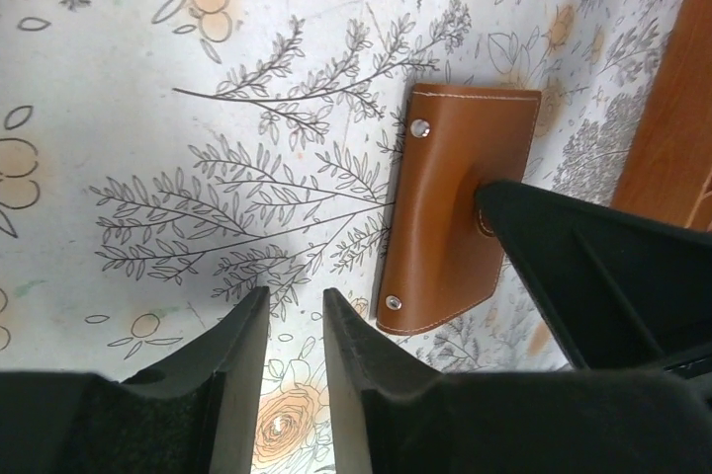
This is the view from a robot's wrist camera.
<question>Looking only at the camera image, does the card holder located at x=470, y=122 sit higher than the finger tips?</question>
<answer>yes</answer>
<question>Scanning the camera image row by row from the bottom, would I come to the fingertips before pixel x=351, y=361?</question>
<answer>no</answer>
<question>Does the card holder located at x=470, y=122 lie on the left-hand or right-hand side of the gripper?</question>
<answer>right</answer>
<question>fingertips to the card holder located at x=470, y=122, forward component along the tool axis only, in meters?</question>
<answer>0.057m</answer>
